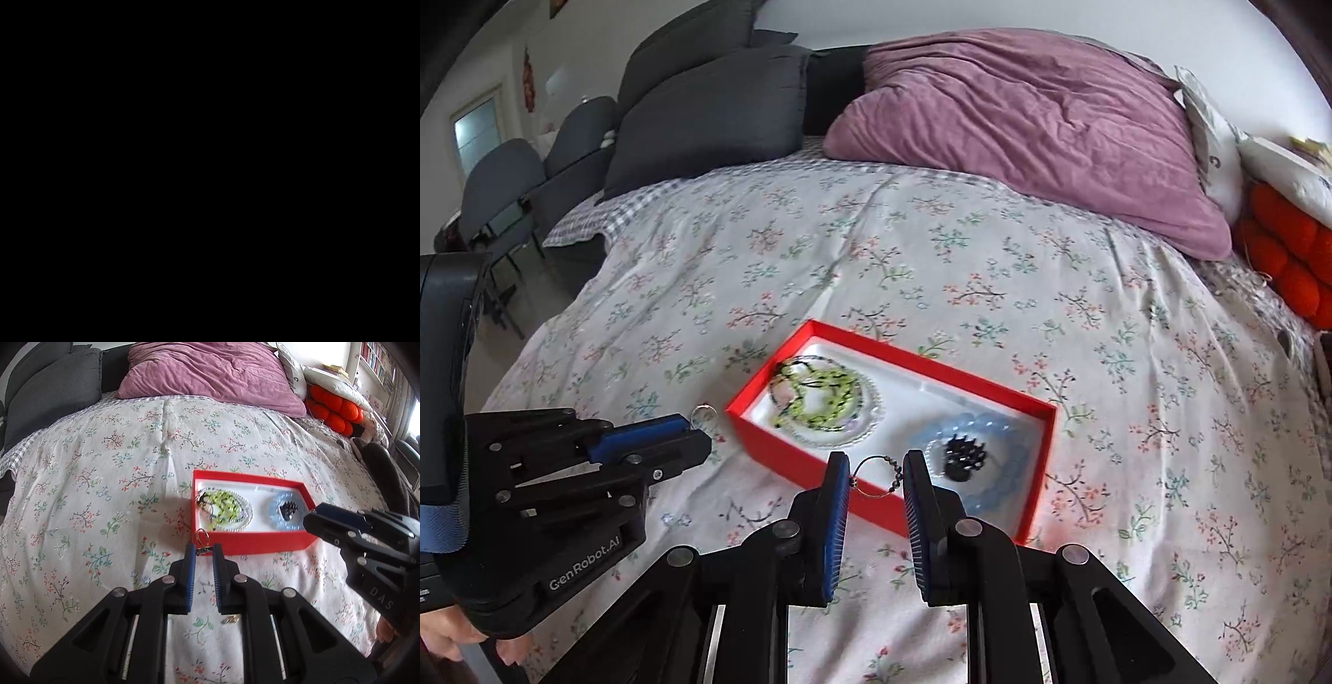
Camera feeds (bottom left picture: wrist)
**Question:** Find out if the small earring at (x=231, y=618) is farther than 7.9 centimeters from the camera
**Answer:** Yep.

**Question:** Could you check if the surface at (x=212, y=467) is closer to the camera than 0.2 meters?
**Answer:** Nope.

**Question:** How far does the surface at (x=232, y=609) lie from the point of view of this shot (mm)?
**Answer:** The depth is 65 millimeters.

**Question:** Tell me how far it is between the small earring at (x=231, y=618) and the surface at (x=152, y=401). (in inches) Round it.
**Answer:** That's roughly 21 inches.

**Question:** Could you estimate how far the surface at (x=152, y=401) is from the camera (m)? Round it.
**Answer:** About 0.38 meters.

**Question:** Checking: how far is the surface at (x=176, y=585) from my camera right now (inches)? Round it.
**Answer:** Close to 3 inches.

